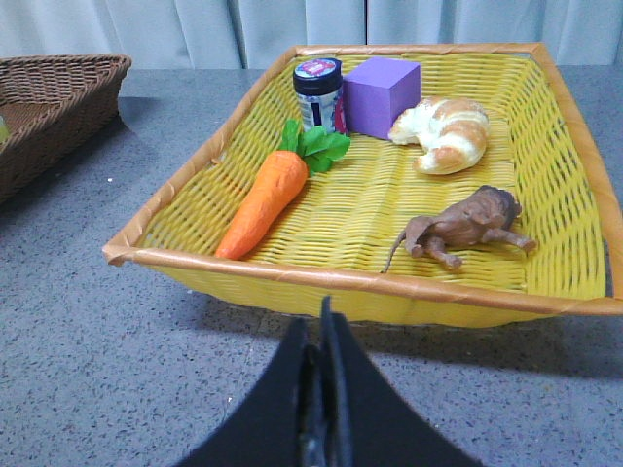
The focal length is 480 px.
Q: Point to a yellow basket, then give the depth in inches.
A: x=341, y=282, 10 inches
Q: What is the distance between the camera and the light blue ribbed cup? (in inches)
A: Not visible.
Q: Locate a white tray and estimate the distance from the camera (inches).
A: Not in this picture.
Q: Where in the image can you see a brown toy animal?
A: x=462, y=227
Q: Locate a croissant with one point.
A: x=443, y=132
